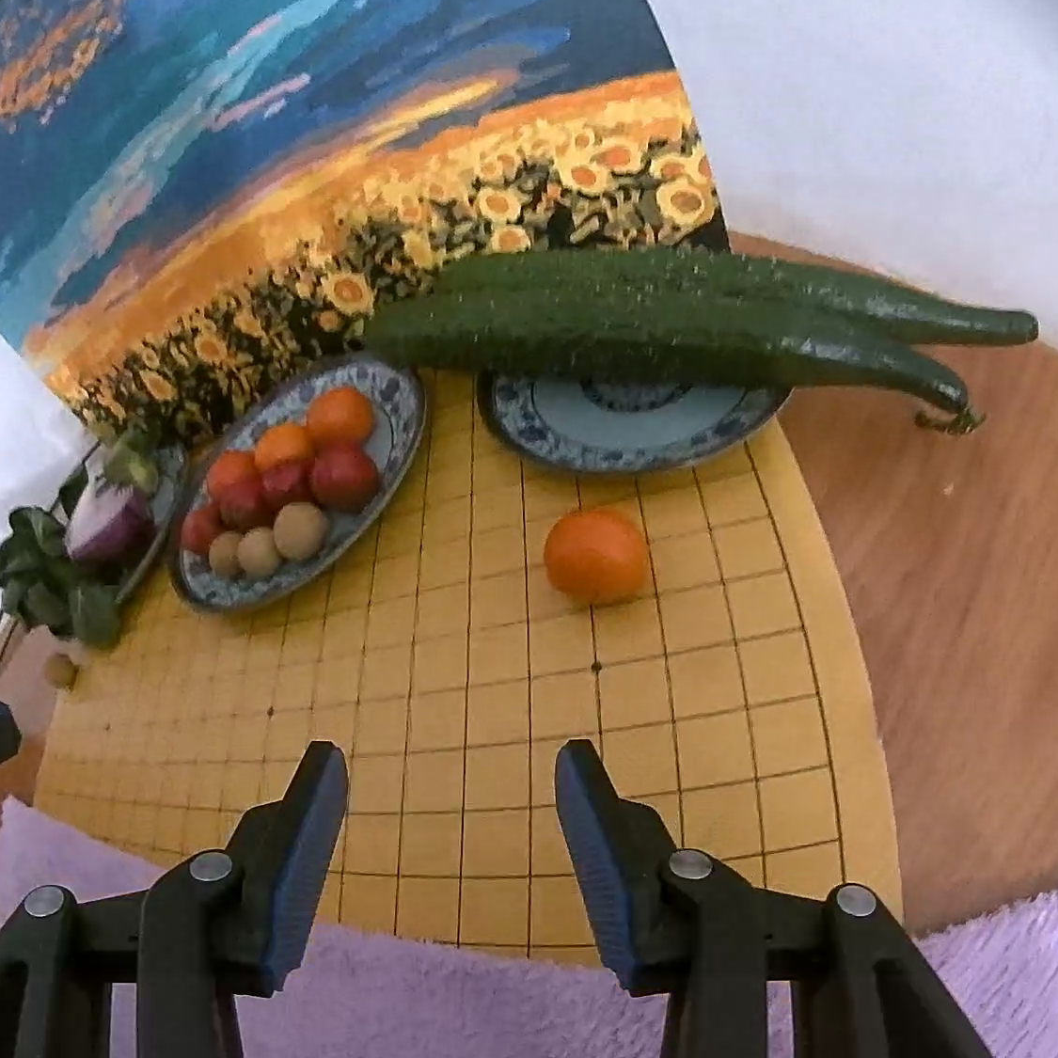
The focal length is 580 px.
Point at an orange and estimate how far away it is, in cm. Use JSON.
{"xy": [593, 549], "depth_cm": 17.8}
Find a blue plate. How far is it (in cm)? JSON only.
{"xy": [568, 426], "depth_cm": 23.6}
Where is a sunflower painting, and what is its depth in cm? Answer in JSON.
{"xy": [176, 184], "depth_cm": 23.9}
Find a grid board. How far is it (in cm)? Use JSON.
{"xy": [437, 655], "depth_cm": 21.7}
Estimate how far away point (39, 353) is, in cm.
33.9
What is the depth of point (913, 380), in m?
0.138
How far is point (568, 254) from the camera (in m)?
0.228
